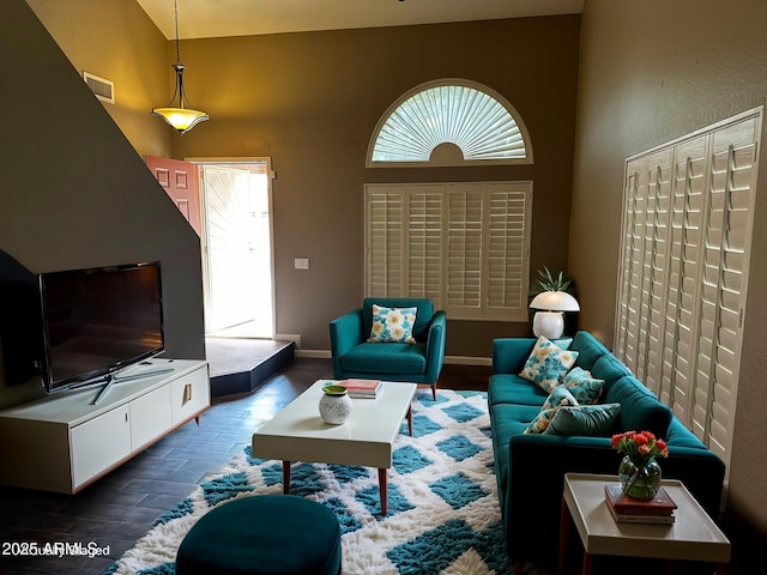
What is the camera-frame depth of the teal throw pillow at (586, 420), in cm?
227.1
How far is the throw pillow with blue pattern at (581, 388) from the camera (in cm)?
278.1
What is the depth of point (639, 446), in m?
1.822
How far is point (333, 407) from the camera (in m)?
2.928
